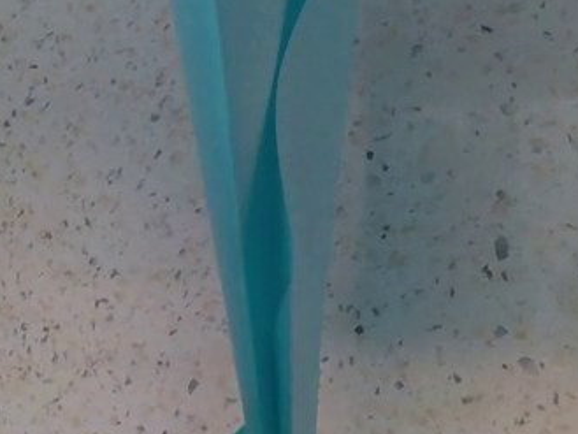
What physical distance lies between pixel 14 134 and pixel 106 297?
6.9 cm

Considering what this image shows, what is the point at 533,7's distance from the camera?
0.169 m

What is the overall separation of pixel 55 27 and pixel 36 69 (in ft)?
0.051

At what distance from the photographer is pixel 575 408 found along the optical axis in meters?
0.154

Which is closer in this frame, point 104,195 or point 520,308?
point 520,308

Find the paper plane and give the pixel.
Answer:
(264, 136)

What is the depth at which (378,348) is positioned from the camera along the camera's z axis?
175 mm

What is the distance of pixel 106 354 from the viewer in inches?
8.34

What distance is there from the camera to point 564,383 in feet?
0.511

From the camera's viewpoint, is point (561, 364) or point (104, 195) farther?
point (104, 195)

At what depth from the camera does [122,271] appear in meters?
0.212

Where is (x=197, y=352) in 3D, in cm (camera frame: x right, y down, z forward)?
(-2.7, 4.0, 19.8)

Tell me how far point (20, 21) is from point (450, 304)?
17.5 centimetres

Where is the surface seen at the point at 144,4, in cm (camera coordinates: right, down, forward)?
(-4.5, -6.5, 21.8)

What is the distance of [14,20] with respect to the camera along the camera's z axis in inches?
9.54

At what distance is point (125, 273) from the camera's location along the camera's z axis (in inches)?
8.33

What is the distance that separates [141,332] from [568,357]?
4.77 inches

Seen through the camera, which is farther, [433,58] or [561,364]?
[433,58]
